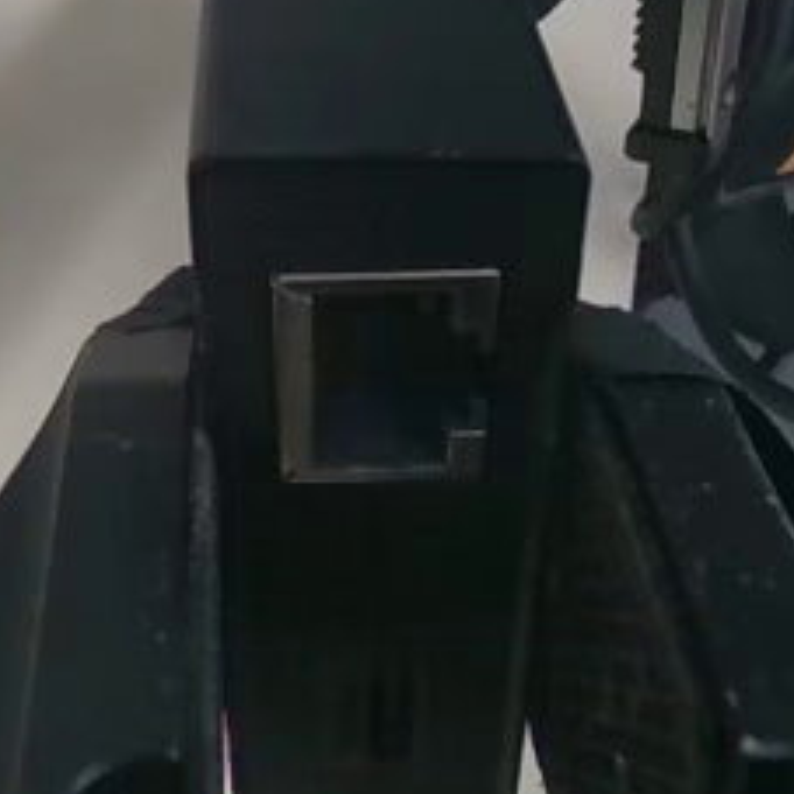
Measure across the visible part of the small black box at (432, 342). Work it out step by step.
Physical size ~ 1.8 cm
Opposite edges: (204, 342), (557, 342)
Size in pixels = 557 - 204 = 353 px
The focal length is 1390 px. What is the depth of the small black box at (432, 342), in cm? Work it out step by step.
Distance from the camera = focal length * physical size / size in pixels = 1390 * 1.8 / 353 = 7.1 cm
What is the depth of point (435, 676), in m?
0.083
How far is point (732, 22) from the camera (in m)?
0.170
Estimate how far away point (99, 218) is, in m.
0.262
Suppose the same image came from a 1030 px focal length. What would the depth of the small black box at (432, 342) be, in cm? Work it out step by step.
Distance from the camera = focal length * physical size / size in pixels = 1030 * 1.8 / 353 = 5.3 cm
